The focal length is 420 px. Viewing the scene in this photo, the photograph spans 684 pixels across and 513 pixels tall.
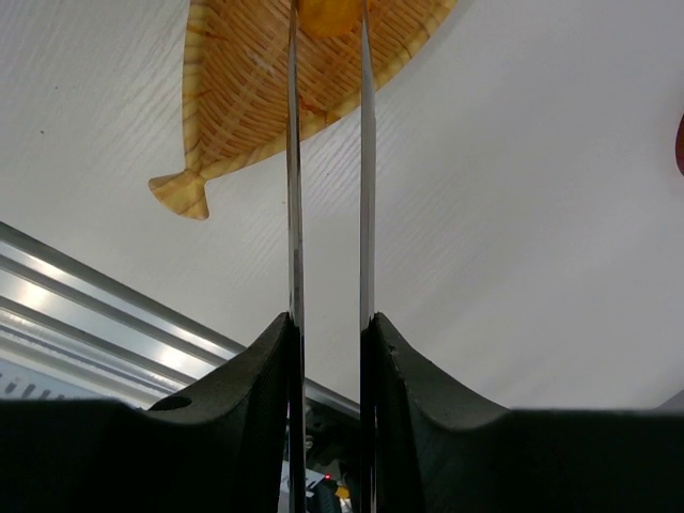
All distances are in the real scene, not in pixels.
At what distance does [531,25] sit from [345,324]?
0.24 m

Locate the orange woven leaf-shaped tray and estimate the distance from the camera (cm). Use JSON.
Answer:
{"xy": [235, 86], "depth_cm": 21.2}

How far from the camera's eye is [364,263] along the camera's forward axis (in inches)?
12.02

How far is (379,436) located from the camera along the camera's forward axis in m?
0.10

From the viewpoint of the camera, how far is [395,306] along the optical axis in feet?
1.11

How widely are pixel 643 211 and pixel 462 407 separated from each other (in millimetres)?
353

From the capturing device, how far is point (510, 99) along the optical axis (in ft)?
0.88

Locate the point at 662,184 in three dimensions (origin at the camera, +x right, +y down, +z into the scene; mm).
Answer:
(251, -59, 325)

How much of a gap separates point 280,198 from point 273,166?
0.072 feet

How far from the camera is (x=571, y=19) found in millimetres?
249

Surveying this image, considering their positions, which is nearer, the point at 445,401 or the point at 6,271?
the point at 445,401

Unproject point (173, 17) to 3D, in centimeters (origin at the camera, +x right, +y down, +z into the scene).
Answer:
(-8.6, -12.4, 21.3)

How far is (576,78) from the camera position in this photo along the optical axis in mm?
268

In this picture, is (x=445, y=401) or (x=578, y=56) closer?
(x=445, y=401)

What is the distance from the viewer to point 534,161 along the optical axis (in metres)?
0.29

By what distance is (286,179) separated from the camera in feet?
0.87

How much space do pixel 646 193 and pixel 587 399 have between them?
0.25 meters

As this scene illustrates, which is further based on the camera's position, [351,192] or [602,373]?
[602,373]
